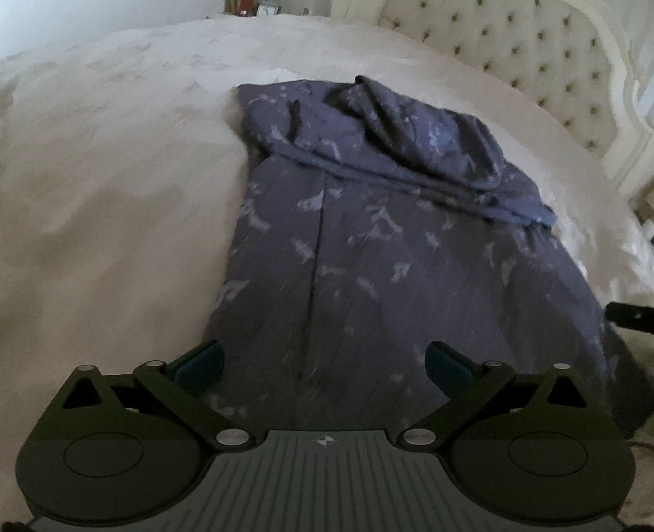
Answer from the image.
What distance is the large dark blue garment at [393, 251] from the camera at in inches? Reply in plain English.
Approximately 9.9 inches.

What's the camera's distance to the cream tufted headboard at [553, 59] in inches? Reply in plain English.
Looks like 36.1 inches.

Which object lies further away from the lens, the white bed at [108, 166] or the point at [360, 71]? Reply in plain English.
Looks like the point at [360, 71].

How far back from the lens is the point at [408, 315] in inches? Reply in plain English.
Approximately 8.4 inches.

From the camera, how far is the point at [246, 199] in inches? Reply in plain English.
Close to 8.8 inches.

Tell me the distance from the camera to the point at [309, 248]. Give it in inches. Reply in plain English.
Roughly 8.6 inches from the viewpoint.

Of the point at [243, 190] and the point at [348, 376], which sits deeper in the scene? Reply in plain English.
The point at [243, 190] is more distant.

